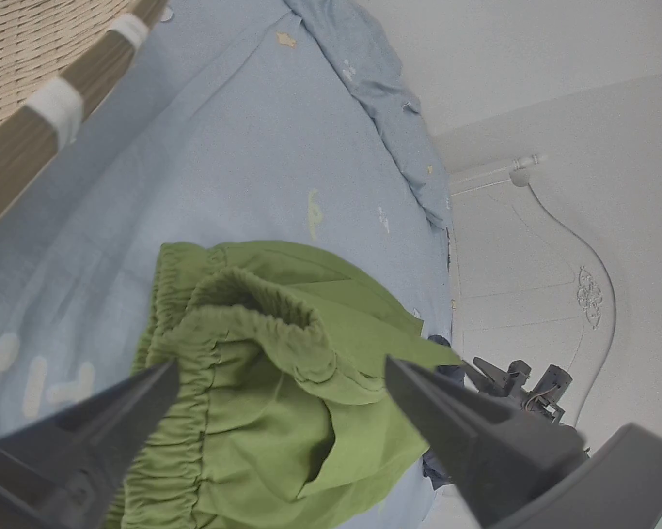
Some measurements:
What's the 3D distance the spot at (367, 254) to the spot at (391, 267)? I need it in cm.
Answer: 9.3
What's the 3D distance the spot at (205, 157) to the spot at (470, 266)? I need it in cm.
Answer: 112.7
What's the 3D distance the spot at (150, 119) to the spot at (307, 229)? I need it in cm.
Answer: 15.4
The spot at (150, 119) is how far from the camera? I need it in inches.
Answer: 4.1
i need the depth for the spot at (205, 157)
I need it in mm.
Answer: 138
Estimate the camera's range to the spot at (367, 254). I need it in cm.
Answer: 33.6
